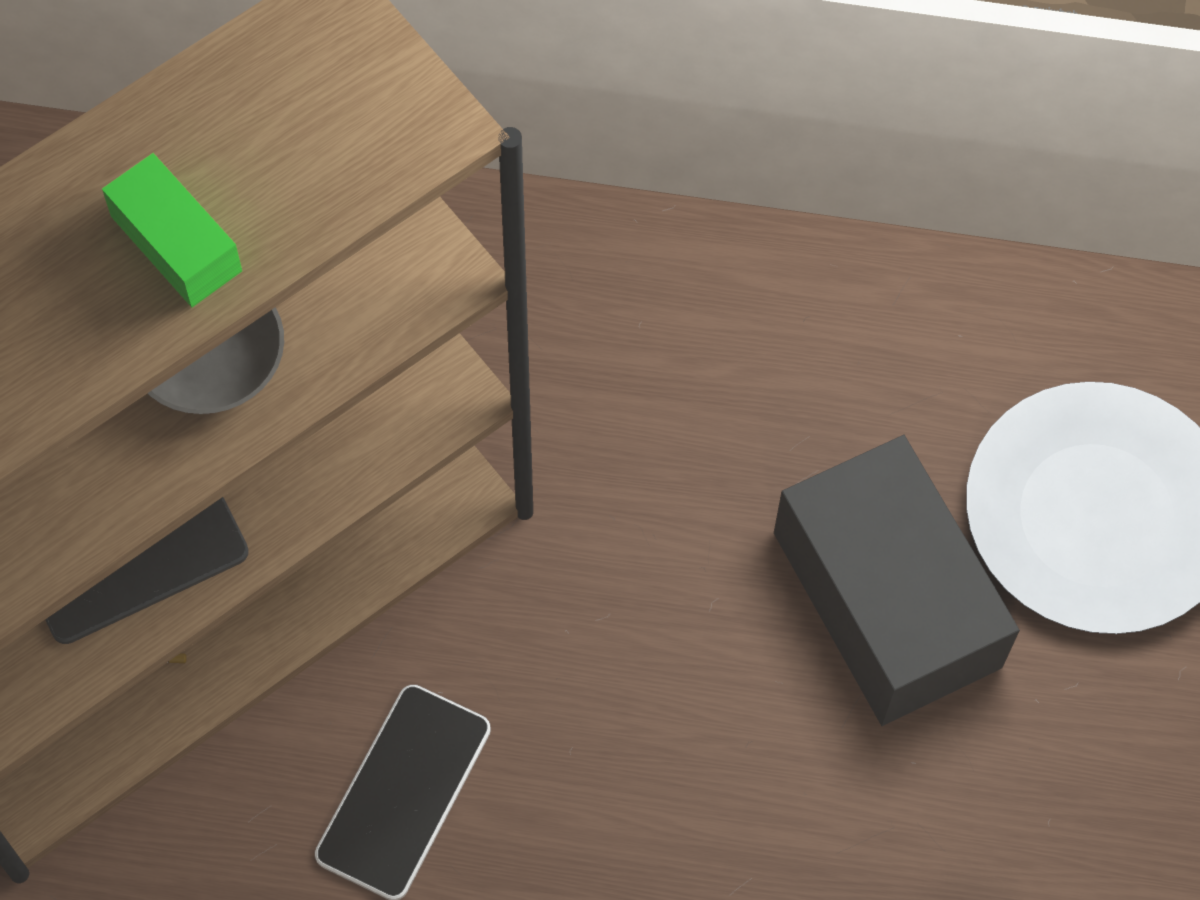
If I'm looking through this camera, how far away is the block at (172, 230)?
Around 5.1 ft
Q: distance between the plate at (1091, 506) and the block at (172, 230)?
Around 3.0 ft
distance camera the spot at (1043, 457)
Around 7.2 ft
what is distance of the phone at (402, 792) to the camera
Around 6.8 ft
need distance the box at (894, 579) to the phone at (402, 792)
Around 1.4 ft
Quick one: depth of the spot at (241, 681)?
Around 6.9 ft
The spot at (398, 777) is how far from the spot at (845, 579)?
Around 1.2 ft
From the camera, how far is the plate at (1091, 506)?
Around 7.1 ft
